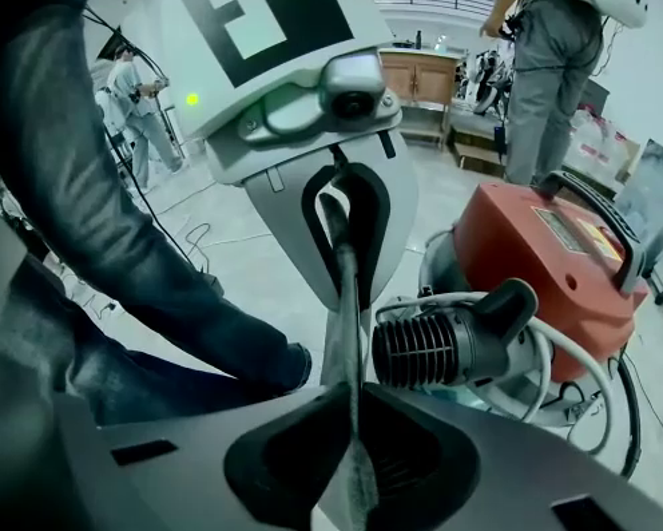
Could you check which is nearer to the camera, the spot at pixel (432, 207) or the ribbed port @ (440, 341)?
It's the ribbed port @ (440, 341).
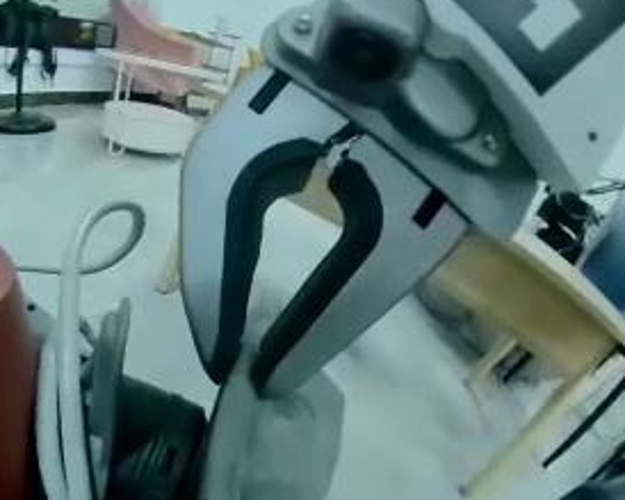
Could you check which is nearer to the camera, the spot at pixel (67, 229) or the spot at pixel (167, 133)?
It's the spot at pixel (67, 229).
